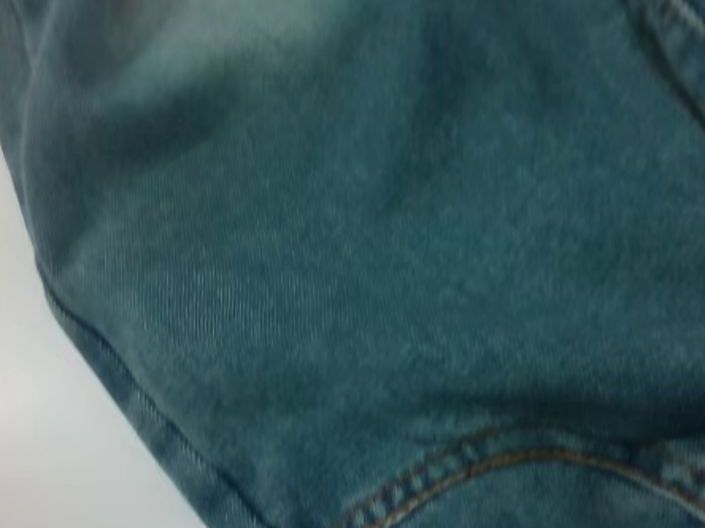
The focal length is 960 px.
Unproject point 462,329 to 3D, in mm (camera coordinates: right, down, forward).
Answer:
(28, 17, 245)

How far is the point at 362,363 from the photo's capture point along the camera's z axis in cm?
25.2

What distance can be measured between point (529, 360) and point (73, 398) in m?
0.140

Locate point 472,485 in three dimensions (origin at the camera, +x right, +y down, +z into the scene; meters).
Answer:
(0.030, 0.056, 0.239)

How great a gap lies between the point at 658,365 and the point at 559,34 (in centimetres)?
9.6

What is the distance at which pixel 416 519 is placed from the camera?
0.790 ft

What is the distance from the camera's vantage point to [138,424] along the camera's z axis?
28.3cm

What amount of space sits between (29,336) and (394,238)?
0.123 meters

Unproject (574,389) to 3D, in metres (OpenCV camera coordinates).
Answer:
(0.055, 0.031, 0.233)

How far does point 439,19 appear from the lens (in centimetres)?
27.1

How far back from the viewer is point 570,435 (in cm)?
23.5

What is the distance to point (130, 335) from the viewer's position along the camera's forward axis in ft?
0.914

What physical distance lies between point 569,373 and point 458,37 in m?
0.100

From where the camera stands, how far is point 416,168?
0.265 metres

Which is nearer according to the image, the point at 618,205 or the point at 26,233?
the point at 618,205

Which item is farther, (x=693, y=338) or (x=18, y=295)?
(x=18, y=295)

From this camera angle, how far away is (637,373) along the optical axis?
0.743 ft

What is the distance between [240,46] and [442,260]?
9.0cm

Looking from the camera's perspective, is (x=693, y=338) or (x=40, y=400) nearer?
(x=693, y=338)

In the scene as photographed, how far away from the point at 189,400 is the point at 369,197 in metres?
0.075

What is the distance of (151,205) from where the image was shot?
0.940ft
